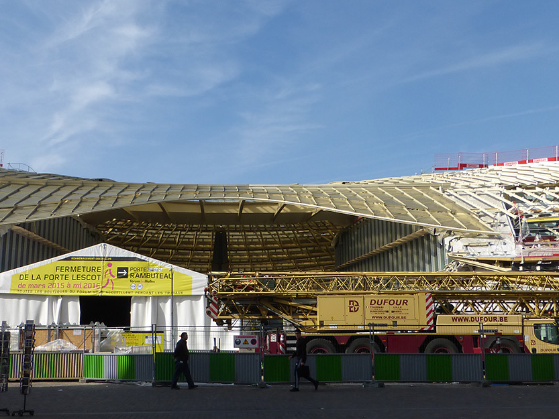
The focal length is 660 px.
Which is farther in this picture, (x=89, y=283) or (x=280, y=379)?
(x=89, y=283)

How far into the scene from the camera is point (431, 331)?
25.0m

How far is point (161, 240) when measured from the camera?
210 ft

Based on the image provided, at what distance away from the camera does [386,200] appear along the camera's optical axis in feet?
132

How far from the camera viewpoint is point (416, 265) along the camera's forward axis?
136 feet

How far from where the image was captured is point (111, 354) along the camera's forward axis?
21.0m

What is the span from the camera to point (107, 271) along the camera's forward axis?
30.2 m

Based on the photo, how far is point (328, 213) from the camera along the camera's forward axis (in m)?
47.0

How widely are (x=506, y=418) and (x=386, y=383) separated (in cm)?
767

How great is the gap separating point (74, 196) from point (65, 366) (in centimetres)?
1883

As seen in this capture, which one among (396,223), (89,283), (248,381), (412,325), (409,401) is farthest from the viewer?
(396,223)

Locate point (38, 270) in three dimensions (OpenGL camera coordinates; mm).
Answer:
(-10807, -2741, -29303)

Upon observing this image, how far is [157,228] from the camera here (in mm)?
60427

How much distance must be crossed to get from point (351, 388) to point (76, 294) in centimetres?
1547

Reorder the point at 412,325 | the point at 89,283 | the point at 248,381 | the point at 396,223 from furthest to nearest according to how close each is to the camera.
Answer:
the point at 396,223 → the point at 89,283 → the point at 412,325 → the point at 248,381

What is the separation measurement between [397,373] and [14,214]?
23.2 meters

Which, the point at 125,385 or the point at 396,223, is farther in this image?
the point at 396,223

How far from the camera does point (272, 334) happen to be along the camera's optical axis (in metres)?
23.8

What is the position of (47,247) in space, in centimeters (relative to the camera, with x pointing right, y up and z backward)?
(-1544, -255, -4359)

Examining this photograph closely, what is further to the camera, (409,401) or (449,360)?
(449,360)

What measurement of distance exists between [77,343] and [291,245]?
42.2 metres

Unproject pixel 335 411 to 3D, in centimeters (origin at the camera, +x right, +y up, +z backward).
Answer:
(117, -421, -1385)

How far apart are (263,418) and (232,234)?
5145cm
